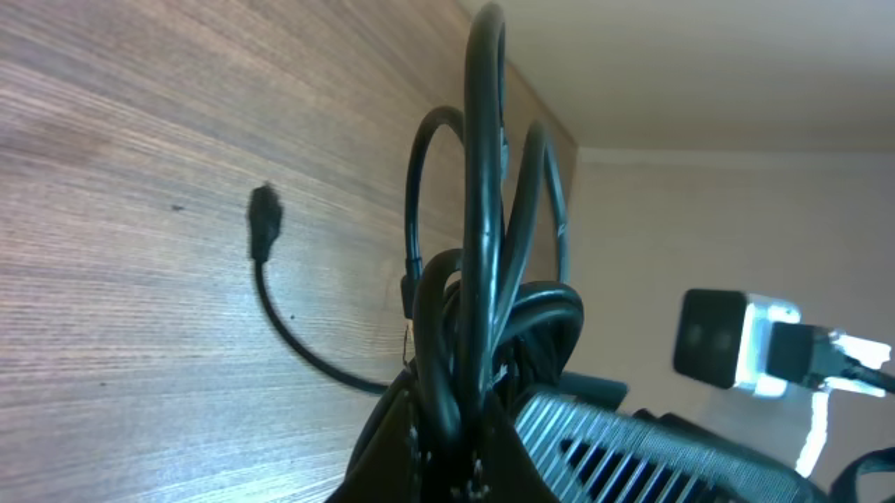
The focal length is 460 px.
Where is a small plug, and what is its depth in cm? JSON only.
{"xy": [266, 210], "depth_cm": 33.8}
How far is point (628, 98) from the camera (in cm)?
64.9
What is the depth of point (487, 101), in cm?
8.8
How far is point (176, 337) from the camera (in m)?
0.295
